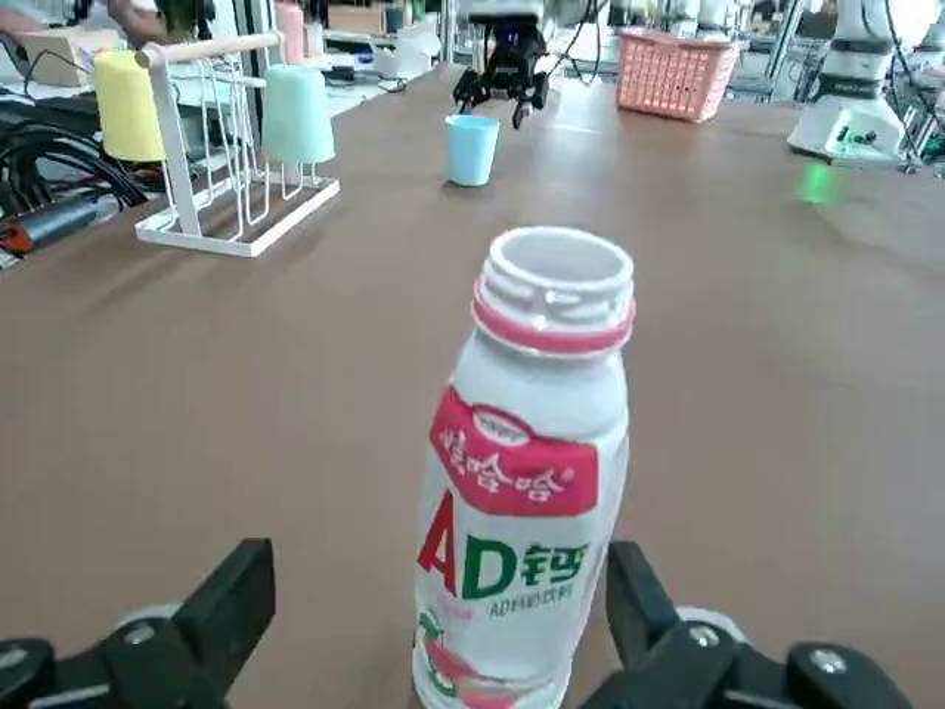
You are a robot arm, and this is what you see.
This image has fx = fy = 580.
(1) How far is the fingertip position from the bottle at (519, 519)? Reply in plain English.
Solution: The bottle is 2.2 cm away.
